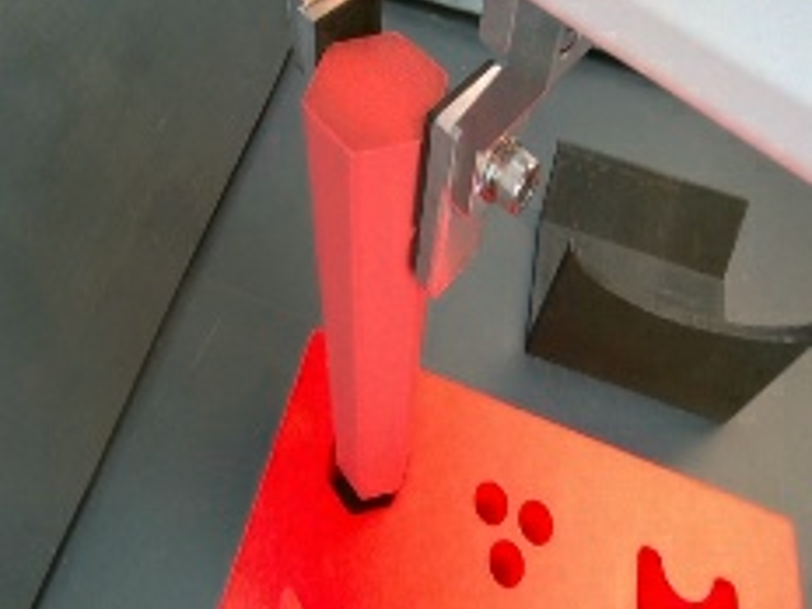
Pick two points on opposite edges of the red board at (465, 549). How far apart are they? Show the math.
Physical span ≈ 23.8 cm
Opposite edges: (243, 549), (792, 549)
Span in pixels = 792 − 243 = 549 px
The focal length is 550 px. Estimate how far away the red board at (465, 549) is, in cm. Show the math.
Depth = focal length × physical span / span in pixels = 550 × 23.8 / 549 = 23.8 cm
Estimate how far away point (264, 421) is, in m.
0.305
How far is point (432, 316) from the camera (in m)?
0.338
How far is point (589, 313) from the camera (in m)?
0.292
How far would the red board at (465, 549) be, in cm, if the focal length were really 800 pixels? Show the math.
Depth = focal length × physical span / span in pixels = 800 × 23.8 / 549 = 34.7 cm
